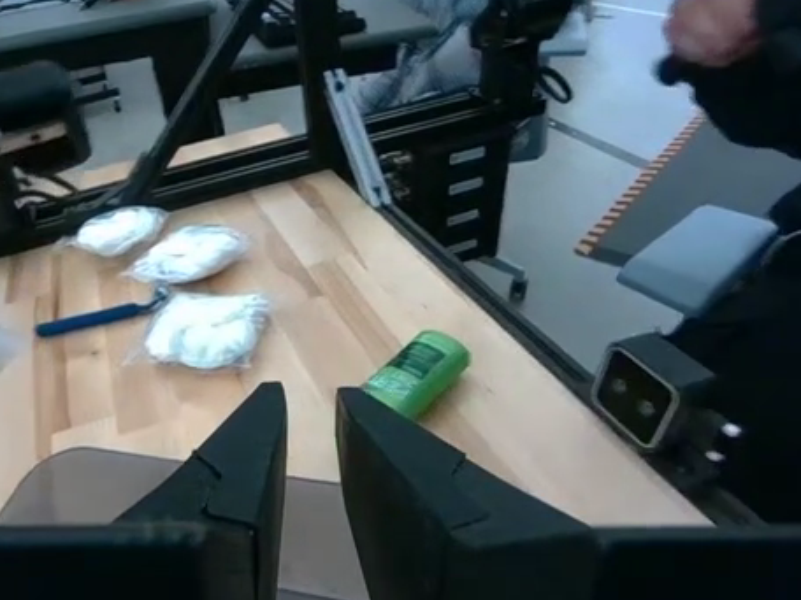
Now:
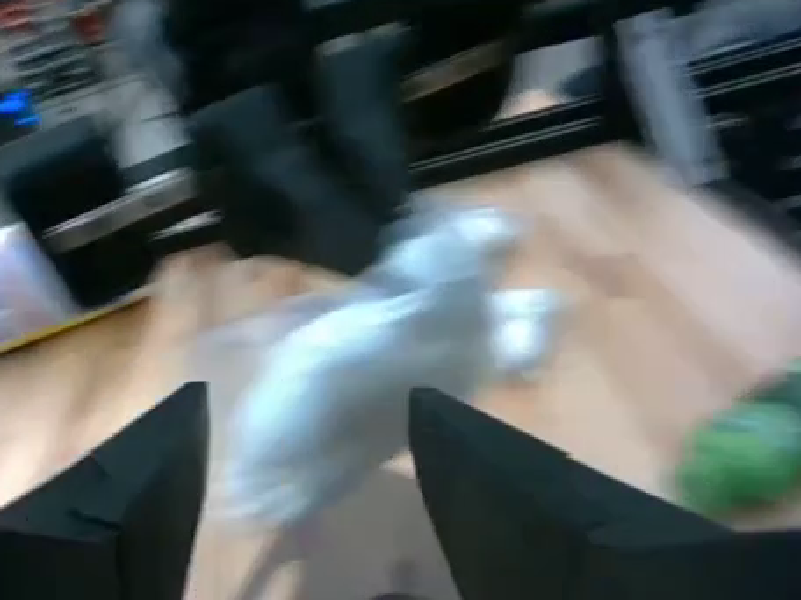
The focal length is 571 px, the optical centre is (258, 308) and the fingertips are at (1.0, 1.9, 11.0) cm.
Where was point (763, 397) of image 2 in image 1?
[392, 362]
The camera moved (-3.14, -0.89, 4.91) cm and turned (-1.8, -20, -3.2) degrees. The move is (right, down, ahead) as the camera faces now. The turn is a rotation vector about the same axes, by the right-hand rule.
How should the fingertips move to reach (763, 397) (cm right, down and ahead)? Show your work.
Match in image 1: (392, 362)
Lens distortion: small
With the camera's turn undone = (392, 362) rotated by (1.8, 20, 3.2) degrees = (627, 366)
Disparity in x = 627 - 763 = -136 px
Pixels from centre = 627 - 258 = 369 px
Depth = (focal length * move right - pixels from centre * move ahead) / disparity = (571 * (-3.14) - 369 * 4.91) / (-136) = (-1792.94 - 1811.79) / (-136) = -3604.73 / (-136) = 26.5 cm
Right of the camera ≈ 23.8 cm
Down from the camera ≈ 4.2 cm
Offset = (right, down, depth) - fingertips = (23.8, 4.2, 26.5) - (1.0, 1.9, 11.0) = (22.8, 2.3, 15.5) cm
If I closed now, would that point be between the fingertips? no
